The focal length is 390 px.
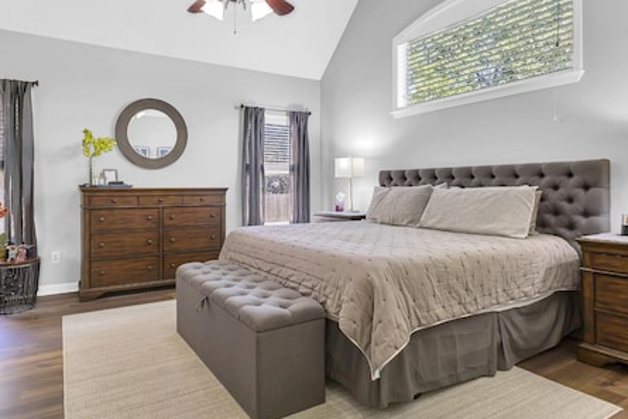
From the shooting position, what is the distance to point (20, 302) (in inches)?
138

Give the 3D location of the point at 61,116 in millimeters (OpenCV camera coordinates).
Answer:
(-2820, -1039, 4017)

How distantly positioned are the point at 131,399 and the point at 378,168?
12.6 feet

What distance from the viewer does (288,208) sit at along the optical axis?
5865 mm

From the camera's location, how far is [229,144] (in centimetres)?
524

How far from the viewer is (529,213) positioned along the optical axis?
10.1 feet

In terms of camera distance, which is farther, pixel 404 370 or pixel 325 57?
pixel 325 57

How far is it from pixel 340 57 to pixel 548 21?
2788 mm

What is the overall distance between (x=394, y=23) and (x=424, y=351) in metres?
4.00

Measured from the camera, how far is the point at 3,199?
3.73m

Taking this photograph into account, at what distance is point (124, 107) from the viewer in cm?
440

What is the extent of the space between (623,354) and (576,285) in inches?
21.4

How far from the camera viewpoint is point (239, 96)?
5.29 m

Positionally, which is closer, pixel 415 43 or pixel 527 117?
pixel 527 117

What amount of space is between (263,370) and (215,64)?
4.30 m

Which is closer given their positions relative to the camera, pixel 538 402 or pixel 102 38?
pixel 538 402

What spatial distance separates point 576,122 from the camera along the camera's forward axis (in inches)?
131

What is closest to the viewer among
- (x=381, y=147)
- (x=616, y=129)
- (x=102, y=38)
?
(x=616, y=129)

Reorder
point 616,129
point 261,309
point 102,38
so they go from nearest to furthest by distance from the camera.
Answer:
point 261,309
point 616,129
point 102,38

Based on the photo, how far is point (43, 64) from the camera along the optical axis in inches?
153

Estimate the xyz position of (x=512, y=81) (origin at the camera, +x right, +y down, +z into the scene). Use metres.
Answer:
(1.80, -1.19, 3.71)

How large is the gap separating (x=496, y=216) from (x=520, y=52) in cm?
161

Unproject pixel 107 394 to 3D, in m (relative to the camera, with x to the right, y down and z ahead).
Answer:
(-1.18, 1.05, 2.15)
